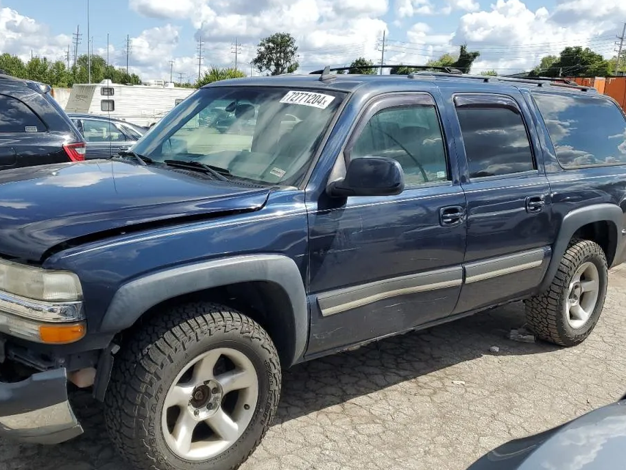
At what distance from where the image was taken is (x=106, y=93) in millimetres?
26926

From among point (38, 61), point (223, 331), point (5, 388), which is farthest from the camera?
point (38, 61)

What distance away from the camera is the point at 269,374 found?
312 cm

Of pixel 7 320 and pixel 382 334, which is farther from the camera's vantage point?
pixel 382 334

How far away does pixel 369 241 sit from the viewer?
11.4ft

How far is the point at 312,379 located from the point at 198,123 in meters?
1.74

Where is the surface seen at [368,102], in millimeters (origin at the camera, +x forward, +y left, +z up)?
(3670, -290, 697)

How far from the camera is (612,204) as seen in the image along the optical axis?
5222 millimetres

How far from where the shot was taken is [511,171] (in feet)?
14.7

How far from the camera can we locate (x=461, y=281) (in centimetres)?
408

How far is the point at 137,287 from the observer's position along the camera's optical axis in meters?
2.59

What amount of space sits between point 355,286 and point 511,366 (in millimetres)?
1932

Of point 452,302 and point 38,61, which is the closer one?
point 452,302

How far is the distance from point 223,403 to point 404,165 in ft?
5.34

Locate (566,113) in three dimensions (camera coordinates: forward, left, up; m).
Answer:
(5.13, -1.83, 0.87)

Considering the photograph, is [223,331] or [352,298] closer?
[223,331]

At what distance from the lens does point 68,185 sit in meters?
3.08

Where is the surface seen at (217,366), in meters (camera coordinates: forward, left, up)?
(3.08, 0.44, -0.60)

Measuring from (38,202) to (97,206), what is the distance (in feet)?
0.95

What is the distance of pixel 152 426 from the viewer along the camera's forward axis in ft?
8.90

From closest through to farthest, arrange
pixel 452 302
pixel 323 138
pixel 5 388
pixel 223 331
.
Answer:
pixel 5 388 < pixel 223 331 < pixel 323 138 < pixel 452 302

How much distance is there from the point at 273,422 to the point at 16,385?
5.34 ft

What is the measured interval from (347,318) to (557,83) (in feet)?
10.2
